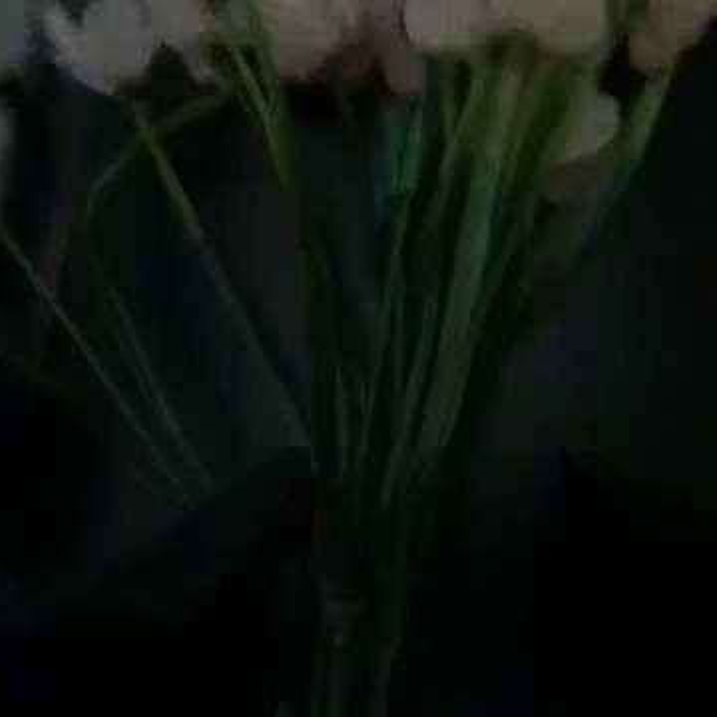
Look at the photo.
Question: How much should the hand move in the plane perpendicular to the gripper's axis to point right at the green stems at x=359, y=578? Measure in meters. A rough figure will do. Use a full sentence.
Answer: The planar move that aligns the end effector with the green stems at x=359, y=578 is 0.01 meters left and 0.02 meters down.

